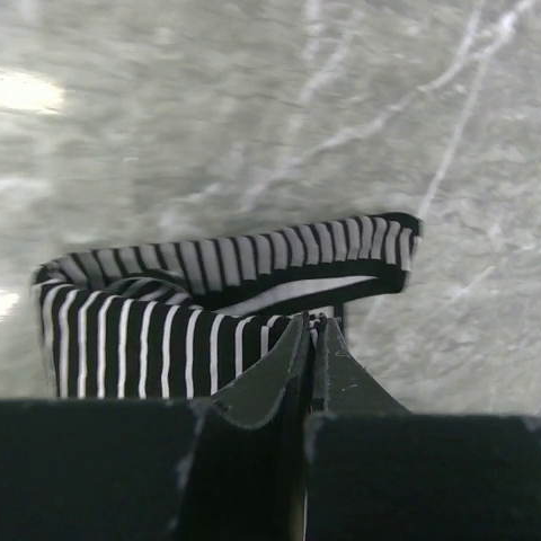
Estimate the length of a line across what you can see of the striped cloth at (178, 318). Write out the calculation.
Real size ≈ 20.8 cm
Endpoints: (40, 337), (400, 290)
Size in the image = √((400 − 40)² + (337 − 290)²) = 363 px
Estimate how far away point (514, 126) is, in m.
0.317
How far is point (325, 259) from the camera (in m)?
0.266
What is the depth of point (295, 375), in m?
0.093
